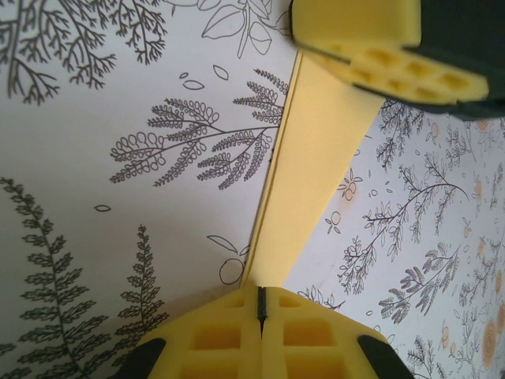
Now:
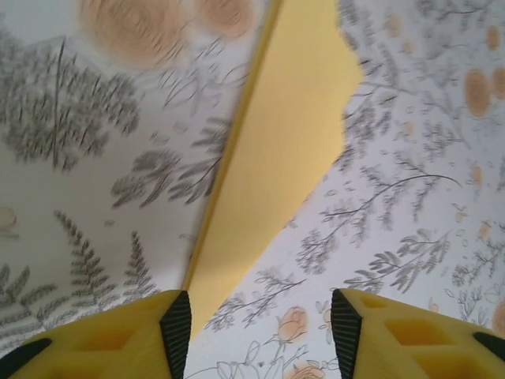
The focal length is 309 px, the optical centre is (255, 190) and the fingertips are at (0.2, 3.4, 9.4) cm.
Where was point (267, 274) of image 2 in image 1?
[308, 295]
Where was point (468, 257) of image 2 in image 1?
[470, 274]
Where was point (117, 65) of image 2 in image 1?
out of view
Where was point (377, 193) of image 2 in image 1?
[411, 198]
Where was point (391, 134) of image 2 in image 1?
[424, 133]
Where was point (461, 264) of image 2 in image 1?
[466, 282]
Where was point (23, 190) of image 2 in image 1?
out of view
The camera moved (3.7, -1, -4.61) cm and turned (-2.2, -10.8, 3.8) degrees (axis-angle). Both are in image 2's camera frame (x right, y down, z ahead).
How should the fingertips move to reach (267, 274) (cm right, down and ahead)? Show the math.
Same point in image 1: (308, 295)
Lens distortion: small
Corrected for the turn = (308, 295) rotated by (2.2, 10.8, -3.8) degrees = (377, 281)
Shift in x = 377 - 267 = 110 px
Pixels from centre = 377 - 255 = 122 px
Depth = (focal length * move right - pixels from centre * move ahead) / shift = (309 * 3.7 - 122 * (-4.61)) / 110 = (1143.3 - (-562.42)) / 110 = 1705.72 / 110 = 15.5 cm
Right of the camera = (x - centre x) * depth / focal length = (267 - 255) * 15.5 / 309 = 0.6 cm
Down from the camera = (y - centre y) * depth / focal length = (274 - 190) * 15.5 / 309 = 4.2 cm
Offset = (right, down, depth) - fingertips = (0.6, 4.2, 15.5) - (0.2, 3.4, 9.4) = (0.4, 0.8, 6.1) cm
Would closing now pinch that exact spot? no
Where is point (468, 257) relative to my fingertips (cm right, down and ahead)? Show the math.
Same point in image 1: (470, 274)
Lens distortion: small
Corrected for the turn = (470, 274) rotated by (2.2, 10.8, -3.8) degrees = (574, 256)
Shift in x = 574 - 468 = 106 px
Pixels from centre = 574 - 255 = 319 px
Depth = (focal length * move right - pixels from centre * move ahead) / shift = (309 * 3.7 - 319 * (-4.61)) / 106 = (1143.3 - (-1470.59)) / 106 = 2613.89 / 106 = 24.7 cm
Right of the camera ≈ 17.3 cm
Down from the camera ≈ 5.4 cm
Offset = (right, down, depth) - fingertips = (17.3, 5.4, 24.7) - (0.2, 3.4, 9.4) = (17.1, 2.0, 15.3) cm
Would closing now pinch that exact spot? no
